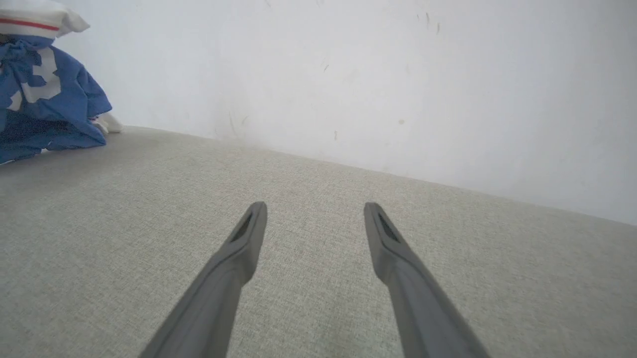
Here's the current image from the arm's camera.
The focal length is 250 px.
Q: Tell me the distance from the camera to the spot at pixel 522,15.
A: 31.4 centimetres
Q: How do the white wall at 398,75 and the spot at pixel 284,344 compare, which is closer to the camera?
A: the spot at pixel 284,344
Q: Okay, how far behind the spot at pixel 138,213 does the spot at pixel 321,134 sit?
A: 31.3 centimetres
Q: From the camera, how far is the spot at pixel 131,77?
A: 65.4 centimetres
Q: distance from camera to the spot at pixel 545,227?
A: 21.4 centimetres
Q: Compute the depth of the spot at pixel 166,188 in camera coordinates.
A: 23.7 centimetres
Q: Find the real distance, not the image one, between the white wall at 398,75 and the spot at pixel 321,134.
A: 18.3 centimetres
